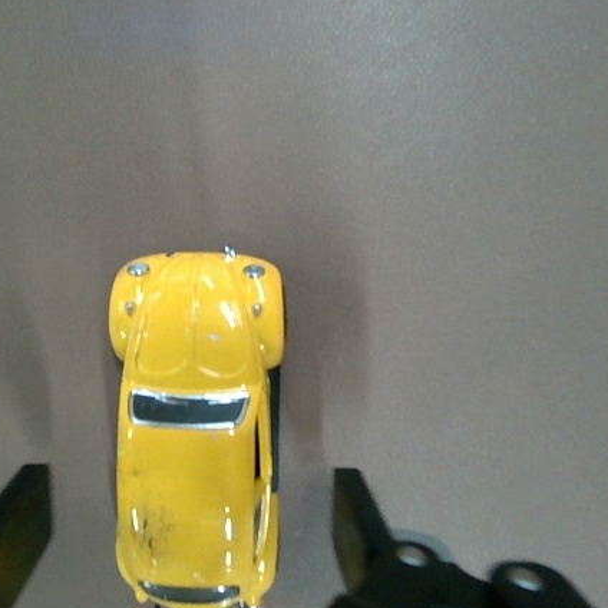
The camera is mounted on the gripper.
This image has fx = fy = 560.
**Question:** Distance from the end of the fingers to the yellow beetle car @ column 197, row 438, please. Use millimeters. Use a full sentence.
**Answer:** The distance from the fingertips to the yellow beetle car @ column 197, row 438 is 42 millimeters.

